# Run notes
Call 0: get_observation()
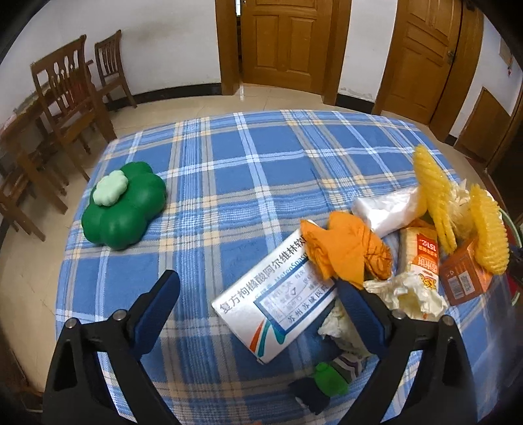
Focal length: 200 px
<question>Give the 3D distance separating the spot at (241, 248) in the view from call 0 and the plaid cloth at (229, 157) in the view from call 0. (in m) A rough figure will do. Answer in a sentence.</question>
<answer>From the spot at (241, 248) in the view from call 0 to the plaid cloth at (229, 157) in the view from call 0 it is 0.11 m.</answer>
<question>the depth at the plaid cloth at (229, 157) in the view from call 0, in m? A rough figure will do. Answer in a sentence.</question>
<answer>The picture puts the plaid cloth at (229, 157) in the view from call 0 at a depth of 0.21 m.</answer>
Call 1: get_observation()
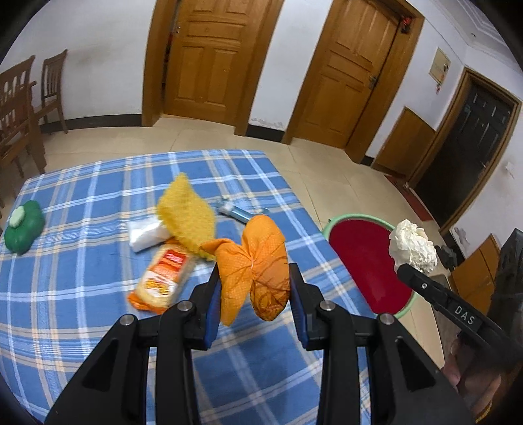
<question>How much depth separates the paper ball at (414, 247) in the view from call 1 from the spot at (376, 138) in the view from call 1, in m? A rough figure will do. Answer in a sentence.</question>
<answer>Behind the paper ball at (414, 247) in the view from call 1, at a greater camera distance, sits the spot at (376, 138) in the view from call 1, by 1.68 m.</answer>
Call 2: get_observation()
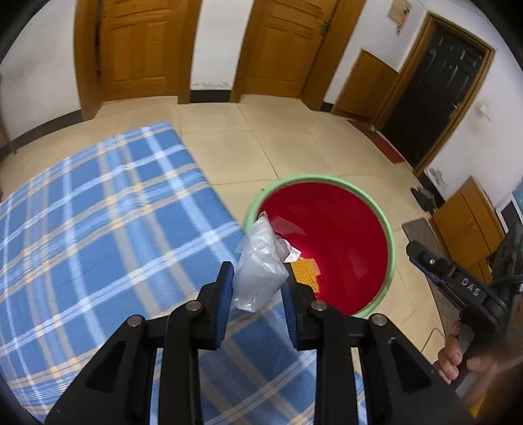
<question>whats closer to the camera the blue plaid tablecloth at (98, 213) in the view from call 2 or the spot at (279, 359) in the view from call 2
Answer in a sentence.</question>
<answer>Checking the blue plaid tablecloth at (98, 213) in the view from call 2 against the spot at (279, 359) in the view from call 2, the one with less depth is the spot at (279, 359) in the view from call 2.</answer>
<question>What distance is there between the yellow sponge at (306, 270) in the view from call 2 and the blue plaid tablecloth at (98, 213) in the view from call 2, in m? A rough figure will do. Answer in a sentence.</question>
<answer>The yellow sponge at (306, 270) in the view from call 2 and the blue plaid tablecloth at (98, 213) in the view from call 2 sit about 0.38 m from each other.</answer>
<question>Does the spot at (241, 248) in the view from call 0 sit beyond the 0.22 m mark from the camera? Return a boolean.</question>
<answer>False</answer>
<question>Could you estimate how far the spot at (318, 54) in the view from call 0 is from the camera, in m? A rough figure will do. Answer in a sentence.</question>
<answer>The distance from the camera to the spot at (318, 54) in the view from call 0 is 1.26 m.</answer>
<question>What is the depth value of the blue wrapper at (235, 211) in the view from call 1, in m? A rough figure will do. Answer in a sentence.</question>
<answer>The depth of the blue wrapper at (235, 211) in the view from call 1 is 0.27 m.</answer>
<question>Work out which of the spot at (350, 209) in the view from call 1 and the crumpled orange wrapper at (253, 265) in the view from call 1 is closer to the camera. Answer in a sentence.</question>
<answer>Comparing how far the spot at (350, 209) in the view from call 1 and the crumpled orange wrapper at (253, 265) in the view from call 1 are from the camera, the nearer is the crumpled orange wrapper at (253, 265) in the view from call 1.</answer>
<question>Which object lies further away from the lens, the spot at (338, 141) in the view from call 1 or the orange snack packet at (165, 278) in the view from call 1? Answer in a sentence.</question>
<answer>In terms of distance to the camera, between the spot at (338, 141) in the view from call 1 and the orange snack packet at (165, 278) in the view from call 1 the larger belongs to the spot at (338, 141) in the view from call 1.</answer>
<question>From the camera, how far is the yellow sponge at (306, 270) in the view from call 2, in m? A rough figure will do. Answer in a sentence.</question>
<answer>The camera is separated from the yellow sponge at (306, 270) in the view from call 2 by 0.41 m.</answer>
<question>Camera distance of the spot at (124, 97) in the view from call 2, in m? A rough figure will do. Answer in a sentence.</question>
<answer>The distance from the camera to the spot at (124, 97) in the view from call 2 is 1.32 m.</answer>
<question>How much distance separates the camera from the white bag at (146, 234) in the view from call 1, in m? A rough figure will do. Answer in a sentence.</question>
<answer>The white bag at (146, 234) in the view from call 1 sits 0.20 m from the camera.</answer>
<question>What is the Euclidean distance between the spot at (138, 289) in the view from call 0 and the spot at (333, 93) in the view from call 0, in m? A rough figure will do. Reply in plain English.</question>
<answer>Straight-line distance, the spot at (138, 289) in the view from call 0 to the spot at (333, 93) in the view from call 0: 1.81 m.</answer>
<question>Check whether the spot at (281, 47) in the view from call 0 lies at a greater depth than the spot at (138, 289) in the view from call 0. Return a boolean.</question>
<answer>True</answer>
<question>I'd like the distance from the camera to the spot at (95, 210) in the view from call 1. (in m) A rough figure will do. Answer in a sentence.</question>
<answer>Looking through the camera, the spot at (95, 210) in the view from call 1 is about 0.22 m away.</answer>
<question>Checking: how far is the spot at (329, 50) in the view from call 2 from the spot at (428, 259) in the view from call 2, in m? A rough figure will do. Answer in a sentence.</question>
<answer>The Euclidean distance from the spot at (329, 50) in the view from call 2 to the spot at (428, 259) in the view from call 2 measures 2.19 m.</answer>
